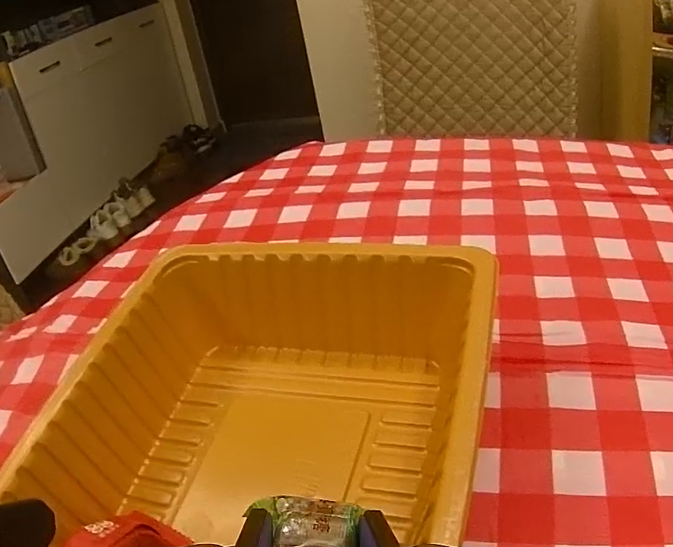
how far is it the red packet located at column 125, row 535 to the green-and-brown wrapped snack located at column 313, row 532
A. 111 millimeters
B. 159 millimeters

B

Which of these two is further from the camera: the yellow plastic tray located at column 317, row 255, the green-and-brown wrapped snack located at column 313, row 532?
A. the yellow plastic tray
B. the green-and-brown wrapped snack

A

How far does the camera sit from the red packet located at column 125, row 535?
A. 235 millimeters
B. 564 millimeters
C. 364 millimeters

A

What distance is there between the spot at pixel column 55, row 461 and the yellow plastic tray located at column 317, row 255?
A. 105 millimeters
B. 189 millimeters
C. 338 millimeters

B

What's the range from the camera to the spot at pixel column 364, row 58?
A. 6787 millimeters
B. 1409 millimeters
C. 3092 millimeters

B

